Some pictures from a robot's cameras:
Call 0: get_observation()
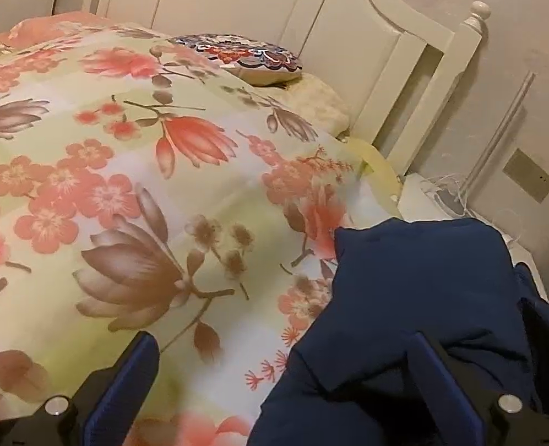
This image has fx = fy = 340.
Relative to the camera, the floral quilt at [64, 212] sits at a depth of 12.8 cm.
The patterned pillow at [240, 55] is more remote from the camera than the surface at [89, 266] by 55.6 cm.
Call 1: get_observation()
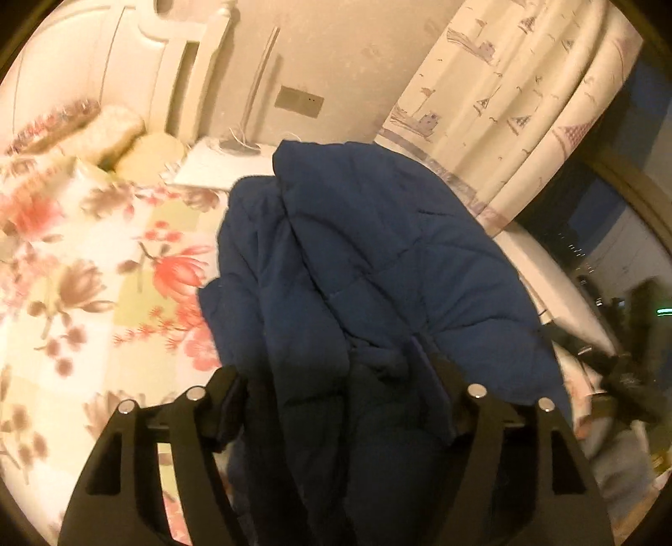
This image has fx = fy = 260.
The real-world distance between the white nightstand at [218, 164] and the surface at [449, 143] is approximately 67.3 cm.
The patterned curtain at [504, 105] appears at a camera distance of 44.5 cm.
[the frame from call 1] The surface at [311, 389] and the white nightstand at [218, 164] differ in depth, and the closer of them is the surface at [311, 389].
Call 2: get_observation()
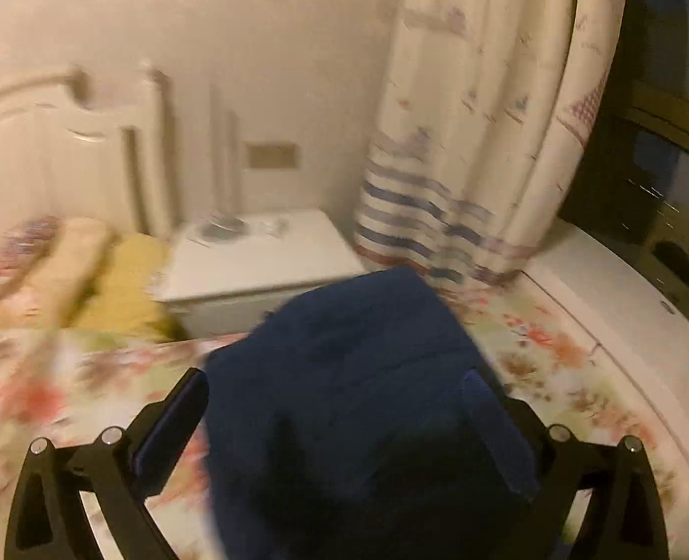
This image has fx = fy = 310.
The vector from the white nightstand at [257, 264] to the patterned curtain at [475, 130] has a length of 60.7 cm.
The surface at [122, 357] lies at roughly 30.4 cm from the camera.
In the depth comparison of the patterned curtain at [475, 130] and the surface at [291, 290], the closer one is the patterned curtain at [475, 130].
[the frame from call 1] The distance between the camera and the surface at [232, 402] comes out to 7.7 cm.
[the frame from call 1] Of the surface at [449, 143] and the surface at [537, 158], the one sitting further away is the surface at [449, 143].
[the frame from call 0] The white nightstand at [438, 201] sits 83.1 cm from the camera.
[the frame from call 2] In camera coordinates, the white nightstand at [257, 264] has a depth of 75.9 cm.
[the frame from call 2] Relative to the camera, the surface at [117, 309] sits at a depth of 58.5 cm.
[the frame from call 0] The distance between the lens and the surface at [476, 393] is 6.9 cm.
